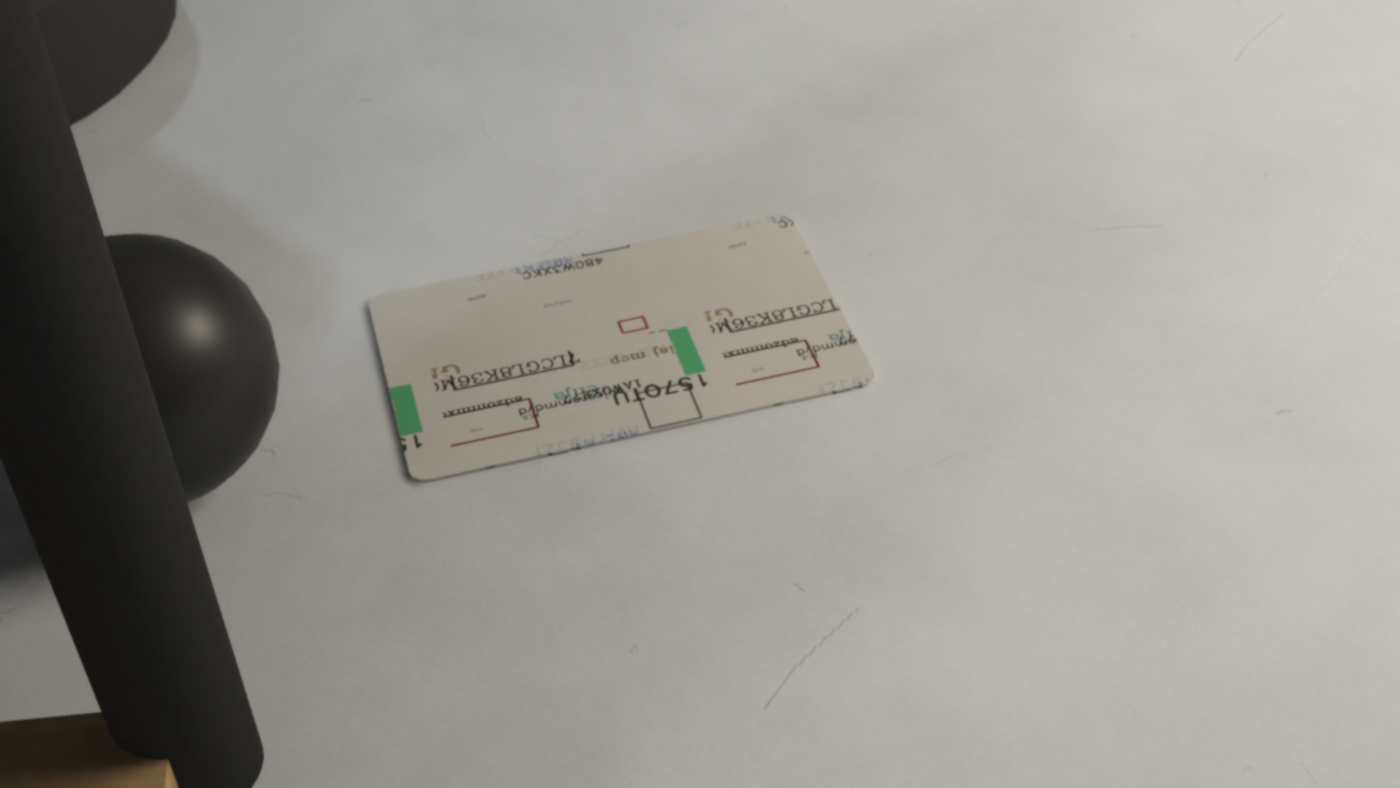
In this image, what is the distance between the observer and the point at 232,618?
0.992ft

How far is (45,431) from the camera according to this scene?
0.725 feet

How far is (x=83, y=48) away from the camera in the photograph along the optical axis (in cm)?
40.2

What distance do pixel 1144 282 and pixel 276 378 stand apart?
164 mm

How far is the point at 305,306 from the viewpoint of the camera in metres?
0.362

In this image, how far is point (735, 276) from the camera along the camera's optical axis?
363mm

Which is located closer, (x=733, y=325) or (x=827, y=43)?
(x=733, y=325)

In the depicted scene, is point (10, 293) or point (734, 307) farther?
point (734, 307)

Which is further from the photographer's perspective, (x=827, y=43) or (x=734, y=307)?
(x=827, y=43)

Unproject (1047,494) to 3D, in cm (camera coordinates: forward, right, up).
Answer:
(31.7, 5.9, -1.7)

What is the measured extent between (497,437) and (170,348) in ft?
0.205

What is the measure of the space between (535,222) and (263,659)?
11.9 cm

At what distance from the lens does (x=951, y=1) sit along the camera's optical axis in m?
0.439

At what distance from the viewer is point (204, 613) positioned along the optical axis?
0.832 ft

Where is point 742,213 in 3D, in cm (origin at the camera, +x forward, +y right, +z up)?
(37.9, 0.9, 3.7)

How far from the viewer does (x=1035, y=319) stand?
35.1 centimetres

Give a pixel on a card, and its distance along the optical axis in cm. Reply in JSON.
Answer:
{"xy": [610, 346], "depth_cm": 34.9}

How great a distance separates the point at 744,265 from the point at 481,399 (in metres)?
0.061
